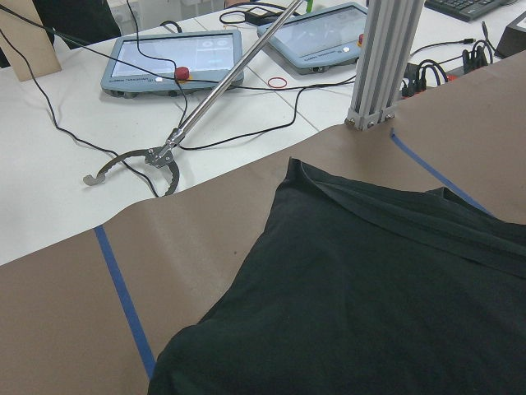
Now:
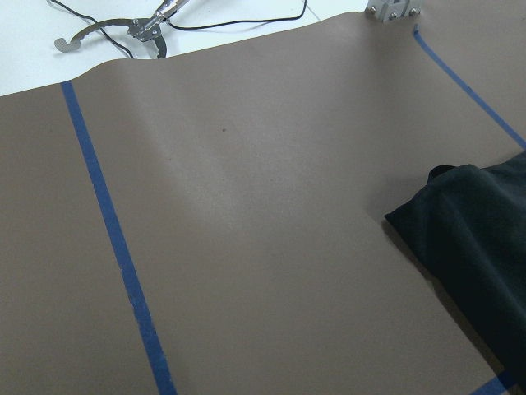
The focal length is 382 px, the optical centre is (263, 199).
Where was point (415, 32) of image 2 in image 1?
[392, 135]
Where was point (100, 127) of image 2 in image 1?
[130, 266]
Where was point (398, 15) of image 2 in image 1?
[375, 123]
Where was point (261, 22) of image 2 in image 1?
[258, 133]
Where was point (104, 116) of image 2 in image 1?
[133, 254]
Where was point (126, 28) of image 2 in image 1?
[143, 157]
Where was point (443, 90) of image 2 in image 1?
[424, 186]
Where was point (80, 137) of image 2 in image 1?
[114, 278]
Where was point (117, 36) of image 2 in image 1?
[136, 164]
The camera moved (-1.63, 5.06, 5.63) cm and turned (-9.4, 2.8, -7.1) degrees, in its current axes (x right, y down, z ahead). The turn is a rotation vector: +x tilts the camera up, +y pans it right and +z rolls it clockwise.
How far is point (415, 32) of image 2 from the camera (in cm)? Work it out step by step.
In image 1: (392, 135)
Lens distortion: small
Corrected for the turn = (392, 135) rotated by (9.4, -2.8, 7.1) degrees = (387, 86)
Shift in y = 86 - 32 = 54 px
Pixels from centre = 86 - 199 = -113 px
Depth = (focal length × move down - pixels from centre × move ahead) / shift = (382 × 5.06 - (-113) × 5.63) / 54 = (1932.92 - (-636.19)) / 54 = 2569.11 / 54 = 47.6 cm
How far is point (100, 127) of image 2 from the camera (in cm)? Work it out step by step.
In image 1: (130, 266)
Lens distortion: small
Corrected for the turn = (130, 266) rotated by (9.4, -2.8, 7.1) degrees = (107, 185)
Shift in y = 185 - 127 = 58 px
Pixels from centre = 185 - 199 = -14 px
Depth = (focal length × move down - pixels from centre × move ahead) / shift = (382 × 5.06 - (-14) × 5.63) / 58 = (1932.92 - (-78.82)) / 58 = 2011.74 / 58 = 34.7 cm
